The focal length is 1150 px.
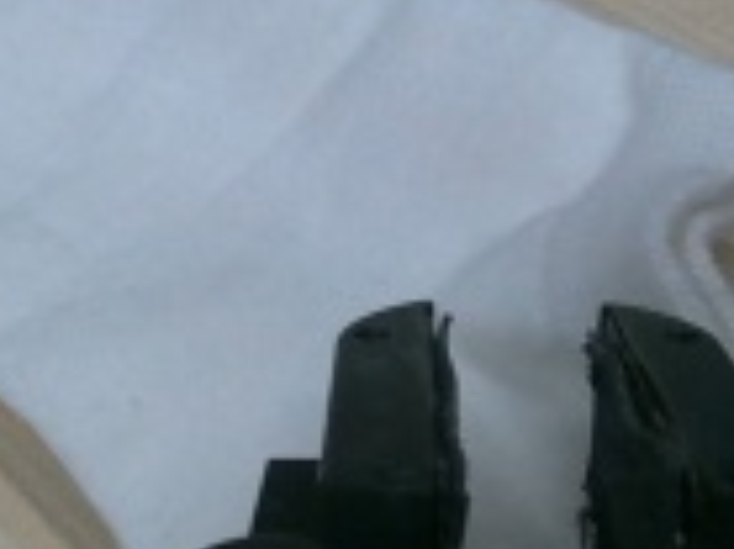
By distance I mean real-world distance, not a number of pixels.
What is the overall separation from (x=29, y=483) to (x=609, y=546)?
0.266ft

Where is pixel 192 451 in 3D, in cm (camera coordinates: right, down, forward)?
(-1.8, 1.9, 12.1)

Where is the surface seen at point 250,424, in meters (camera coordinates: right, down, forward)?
(-0.012, 0.016, 0.122)

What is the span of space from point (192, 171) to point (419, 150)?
0.106 ft

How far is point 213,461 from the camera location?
11.9 centimetres

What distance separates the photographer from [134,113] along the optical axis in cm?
16.4

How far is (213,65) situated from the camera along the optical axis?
0.165 m

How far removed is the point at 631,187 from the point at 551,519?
0.040 metres

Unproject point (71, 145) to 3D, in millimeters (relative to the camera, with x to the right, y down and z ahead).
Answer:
(-41, -18, 164)

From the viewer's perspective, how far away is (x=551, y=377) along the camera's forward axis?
11.0 cm

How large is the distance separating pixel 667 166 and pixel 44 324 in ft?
0.247

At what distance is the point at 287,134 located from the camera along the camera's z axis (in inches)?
6.09

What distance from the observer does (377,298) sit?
13.2 cm

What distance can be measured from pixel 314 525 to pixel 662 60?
7.6 centimetres

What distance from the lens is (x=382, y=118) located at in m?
0.149

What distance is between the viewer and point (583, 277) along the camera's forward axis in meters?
0.116

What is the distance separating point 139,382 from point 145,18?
6.3 centimetres

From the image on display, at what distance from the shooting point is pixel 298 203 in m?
0.147
